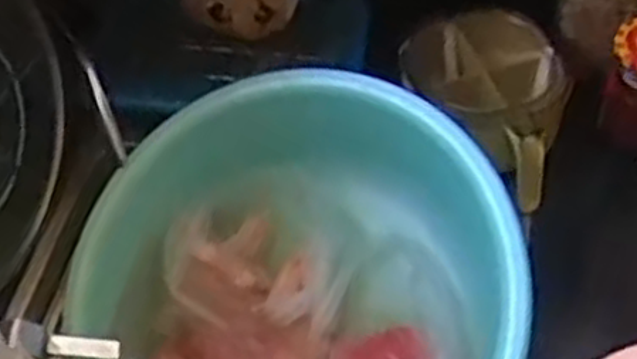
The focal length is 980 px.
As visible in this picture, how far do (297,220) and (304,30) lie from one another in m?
0.196

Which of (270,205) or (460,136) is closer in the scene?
(460,136)

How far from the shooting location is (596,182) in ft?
2.984

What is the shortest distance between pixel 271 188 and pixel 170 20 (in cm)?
17.9

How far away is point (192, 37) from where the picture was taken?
35.38 inches

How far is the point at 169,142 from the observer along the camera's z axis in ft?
2.756

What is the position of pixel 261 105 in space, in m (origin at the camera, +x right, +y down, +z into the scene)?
(-0.048, -0.062, 0.829)

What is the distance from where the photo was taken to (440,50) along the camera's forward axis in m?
0.901

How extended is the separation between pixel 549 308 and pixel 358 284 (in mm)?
217

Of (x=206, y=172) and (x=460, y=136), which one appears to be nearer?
(x=460, y=136)

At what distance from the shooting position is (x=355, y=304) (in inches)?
33.88

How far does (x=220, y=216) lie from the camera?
88.7 centimetres

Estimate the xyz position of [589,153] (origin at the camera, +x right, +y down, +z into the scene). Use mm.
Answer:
(243, -23, 898)

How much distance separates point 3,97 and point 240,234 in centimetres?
24.3

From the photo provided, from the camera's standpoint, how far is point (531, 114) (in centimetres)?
84.4

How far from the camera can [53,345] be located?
773 mm

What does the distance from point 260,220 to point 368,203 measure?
0.333 feet

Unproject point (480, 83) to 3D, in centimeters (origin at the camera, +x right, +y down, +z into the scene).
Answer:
(14.8, -8.9, 90.9)

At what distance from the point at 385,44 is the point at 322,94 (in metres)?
0.184

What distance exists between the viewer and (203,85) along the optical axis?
3.011ft
